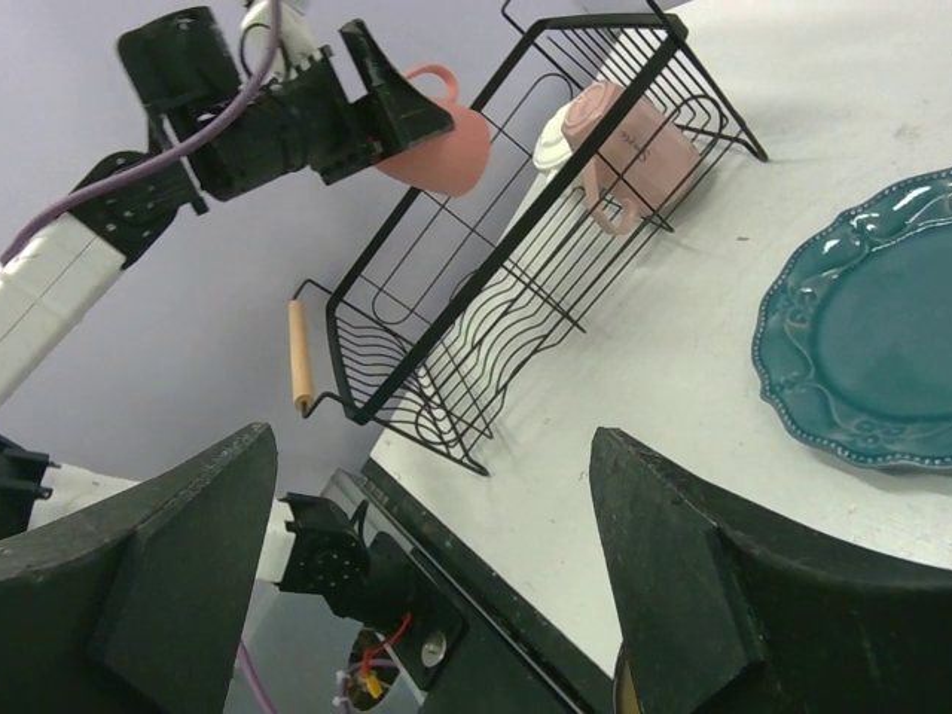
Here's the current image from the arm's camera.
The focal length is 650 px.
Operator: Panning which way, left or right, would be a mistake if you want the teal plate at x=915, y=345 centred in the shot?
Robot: Left
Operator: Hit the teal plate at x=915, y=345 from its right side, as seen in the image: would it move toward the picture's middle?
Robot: Yes
